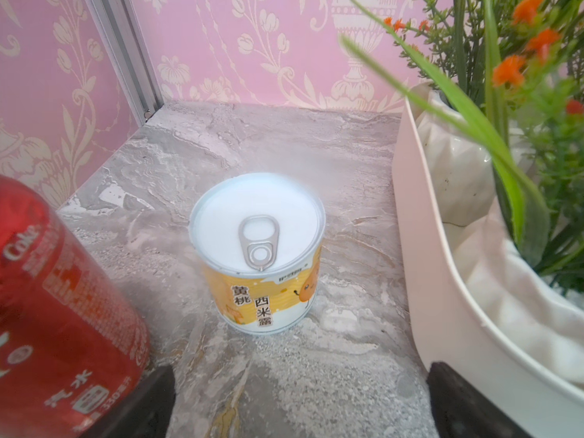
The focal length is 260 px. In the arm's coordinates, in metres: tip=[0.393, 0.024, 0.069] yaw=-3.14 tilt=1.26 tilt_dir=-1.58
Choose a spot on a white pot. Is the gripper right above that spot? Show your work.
White pot: pixel (454, 159)
Where the gripper would land: (298, 416)
Offset right in the picture ≈ 0.111 m
Offset up in the picture ≈ 0.137 m
Picture right, in the arm's axes = (cos(yaw), sin(yaw)) = (cos(-3.14), sin(-3.14)) = (-1.000, -0.002)
Picture up, in the arm's axes = (-sin(yaw), cos(yaw)) = (0.002, -1.000)
Move = offset right * picture right + offset up * picture up = 0.111 * (-1.000, -0.002) + 0.137 * (0.002, -1.000) = (-0.111, -0.137) m
Target = tip + move = (0.393, 0.024) + (-0.111, -0.137) = (0.282, -0.113) m
Length of the move = sqrt((-0.111)^2 + (-0.137)^2) = 0.176 m
Lined up (within 0.02 m)? 0.176 >= 0.02, so no
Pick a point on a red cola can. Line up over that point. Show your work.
Red cola can: pixel (13, 301)
Where the gripper would land: (298, 416)
Offset right in the picture ≈ -0.086 m
Offset up in the picture ≈ 0.007 m
Picture right, in the arm's axes = (cos(yaw), sin(yaw)) = (cos(-3.14), sin(-3.14)) = (-1.000, -0.002)
Picture up, in the arm's axes = (-sin(yaw), cos(yaw)) = (0.002, -1.000)
Move = offset right * picture right + offset up * picture up = -0.086 * (-1.000, -0.002) + 0.007 * (0.002, -1.000) = (0.086, -0.007) m
Target = tip + move = (0.393, 0.024) + (0.086, -0.007) = (0.479, 0.017) m
Length of the move = sqrt(0.086^2 + (-0.007)^2) = 0.086 m
Lined up before moving (within 0.02 m)? 0.086 >= 0.02, so no
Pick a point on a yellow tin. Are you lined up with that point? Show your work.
Yellow tin: pixel (259, 248)
Where the gripper would land: (298, 416)
Offset right in the picture ≈ -0.022 m
Offset up in the picture ≈ 0.055 m
Picture right, in the arm's axes = (cos(yaw), sin(yaw)) = (cos(-3.14), sin(-3.14)) = (-1.000, -0.002)
Picture up, in the arm's axes = (-sin(yaw), cos(yaw)) = (0.002, -1.000)
Move = offset right * picture right + offset up * picture up = -0.022 * (-1.000, -0.002) + 0.055 * (0.002, -1.000) = (0.022, -0.055) m
Target = tip + move = (0.393, 0.024) + (0.022, -0.055) = (0.415, -0.031) m
Length of the move = sqrt(0.022^2 + (-0.055)^2) = 0.059 m
Lined up (within 0.02 m)? 0.059 >= 0.02, so no
